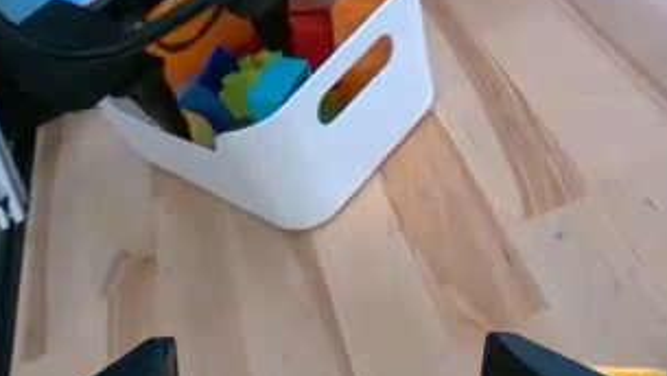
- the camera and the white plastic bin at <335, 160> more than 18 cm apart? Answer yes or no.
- Yes.
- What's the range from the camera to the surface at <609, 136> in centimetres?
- 35.5 cm.
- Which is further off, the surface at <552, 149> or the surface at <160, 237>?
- The surface at <160, 237>.
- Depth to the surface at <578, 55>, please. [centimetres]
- 40.2 cm.
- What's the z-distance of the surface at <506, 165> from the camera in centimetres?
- 36.4 cm.
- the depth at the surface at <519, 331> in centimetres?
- 29.8 cm.
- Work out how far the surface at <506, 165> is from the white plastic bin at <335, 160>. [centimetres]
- 8.7 cm.
